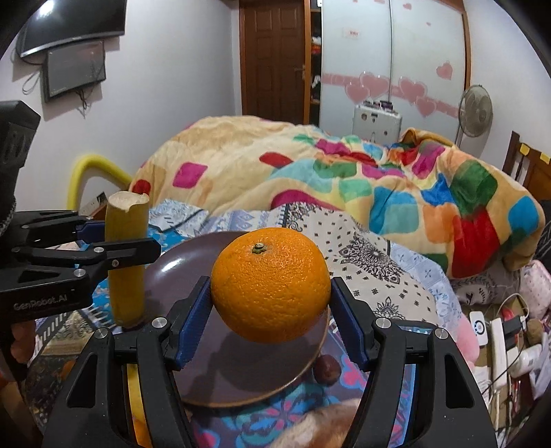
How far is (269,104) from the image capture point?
2.29m

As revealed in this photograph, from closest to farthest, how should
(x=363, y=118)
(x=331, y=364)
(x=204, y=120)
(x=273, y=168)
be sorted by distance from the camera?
(x=331, y=364) → (x=273, y=168) → (x=204, y=120) → (x=363, y=118)

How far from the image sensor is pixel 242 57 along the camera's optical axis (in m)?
1.98

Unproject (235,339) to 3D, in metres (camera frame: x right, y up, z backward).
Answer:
(-0.028, -0.094, -0.162)

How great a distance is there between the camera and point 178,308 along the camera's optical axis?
0.275 feet

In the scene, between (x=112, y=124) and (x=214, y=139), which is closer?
(x=214, y=139)

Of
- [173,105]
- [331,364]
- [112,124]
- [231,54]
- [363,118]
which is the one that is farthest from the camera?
[231,54]

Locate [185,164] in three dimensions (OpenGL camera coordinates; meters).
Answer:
(-0.236, 0.178, -0.548)

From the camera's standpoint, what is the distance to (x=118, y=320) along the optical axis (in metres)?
0.13

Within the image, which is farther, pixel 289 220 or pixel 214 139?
pixel 214 139

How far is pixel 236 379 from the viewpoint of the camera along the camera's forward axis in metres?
0.13

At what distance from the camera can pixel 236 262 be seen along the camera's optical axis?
0.10 metres

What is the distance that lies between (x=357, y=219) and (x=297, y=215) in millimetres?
133

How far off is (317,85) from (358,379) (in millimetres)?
2038

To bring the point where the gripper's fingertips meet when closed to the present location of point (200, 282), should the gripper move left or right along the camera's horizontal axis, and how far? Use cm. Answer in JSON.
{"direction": "left", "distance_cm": 3.7}

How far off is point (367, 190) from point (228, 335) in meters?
0.40

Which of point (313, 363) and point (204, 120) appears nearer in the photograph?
point (313, 363)

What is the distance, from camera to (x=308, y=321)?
93mm

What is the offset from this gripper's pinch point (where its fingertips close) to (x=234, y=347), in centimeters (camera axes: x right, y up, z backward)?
(-3.0, -6.2, -2.6)

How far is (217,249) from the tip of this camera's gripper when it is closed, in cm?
13.2

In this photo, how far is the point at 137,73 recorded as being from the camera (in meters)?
0.97

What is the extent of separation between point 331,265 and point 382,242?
6.50 inches

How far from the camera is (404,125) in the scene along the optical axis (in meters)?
1.44

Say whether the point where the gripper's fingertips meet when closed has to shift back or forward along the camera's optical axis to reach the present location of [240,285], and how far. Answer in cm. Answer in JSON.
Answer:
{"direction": "back", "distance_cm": 3.6}

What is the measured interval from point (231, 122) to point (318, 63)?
137.1cm

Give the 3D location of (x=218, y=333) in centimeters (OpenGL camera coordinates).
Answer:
(-4.4, -9.1, -16.7)

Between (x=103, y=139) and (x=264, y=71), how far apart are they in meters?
1.99
